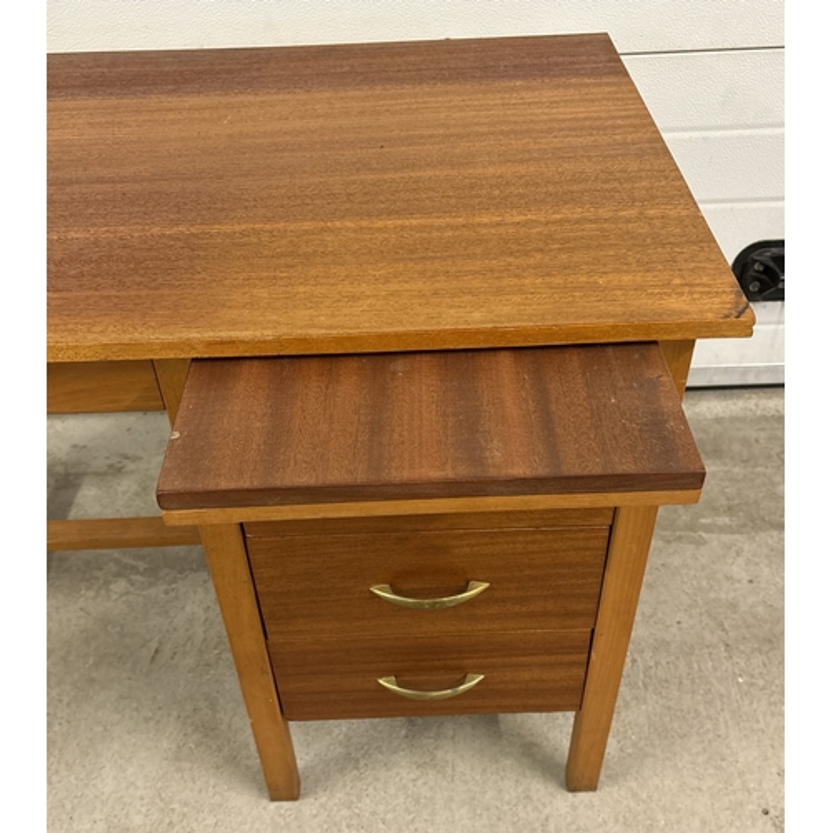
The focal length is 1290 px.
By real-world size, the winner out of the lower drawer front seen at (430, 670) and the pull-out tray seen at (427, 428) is the pull-out tray.
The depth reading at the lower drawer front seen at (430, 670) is 1.34 m.
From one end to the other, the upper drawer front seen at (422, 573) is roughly 0.34 m.
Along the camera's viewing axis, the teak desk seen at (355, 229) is 1.31 m out.
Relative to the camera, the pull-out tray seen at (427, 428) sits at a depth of 1.14 m.
